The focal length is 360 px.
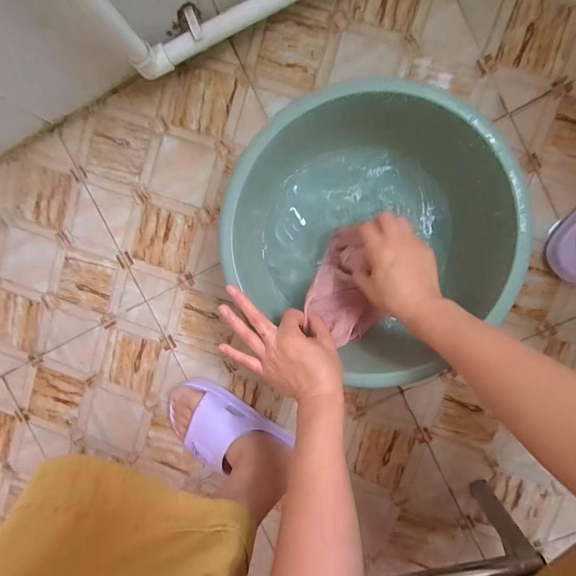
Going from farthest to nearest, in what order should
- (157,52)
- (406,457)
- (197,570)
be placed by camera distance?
(406,457) > (157,52) > (197,570)

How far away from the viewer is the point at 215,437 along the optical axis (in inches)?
20.24

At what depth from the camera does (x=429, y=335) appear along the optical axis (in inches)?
13.83

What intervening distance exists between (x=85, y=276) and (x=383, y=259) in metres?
0.47

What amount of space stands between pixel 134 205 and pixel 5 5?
252 millimetres

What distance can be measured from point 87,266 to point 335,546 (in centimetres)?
51.8

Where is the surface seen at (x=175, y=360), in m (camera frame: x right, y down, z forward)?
(-0.180, 0.117, 0.571)

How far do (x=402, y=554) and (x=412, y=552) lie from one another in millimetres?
15

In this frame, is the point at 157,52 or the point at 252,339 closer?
the point at 252,339

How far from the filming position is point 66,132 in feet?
1.79

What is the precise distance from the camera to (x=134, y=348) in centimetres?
57.5

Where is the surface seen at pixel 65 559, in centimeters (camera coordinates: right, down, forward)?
(-16.1, 19.6, 25.7)

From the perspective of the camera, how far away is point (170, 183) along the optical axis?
21.36 inches

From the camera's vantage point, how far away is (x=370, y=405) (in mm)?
547

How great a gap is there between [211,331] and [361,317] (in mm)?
234

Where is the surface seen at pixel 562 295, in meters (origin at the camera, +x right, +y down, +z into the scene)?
(0.389, 0.011, 0.504)

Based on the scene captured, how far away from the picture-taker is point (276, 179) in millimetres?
493

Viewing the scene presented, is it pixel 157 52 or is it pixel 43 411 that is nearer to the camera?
pixel 157 52

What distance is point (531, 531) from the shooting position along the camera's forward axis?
1.740 feet

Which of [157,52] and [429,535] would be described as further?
[429,535]

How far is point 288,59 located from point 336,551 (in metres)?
0.58

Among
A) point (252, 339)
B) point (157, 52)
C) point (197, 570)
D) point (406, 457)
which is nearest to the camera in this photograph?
point (197, 570)

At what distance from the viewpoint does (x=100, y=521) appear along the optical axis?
28.8 centimetres
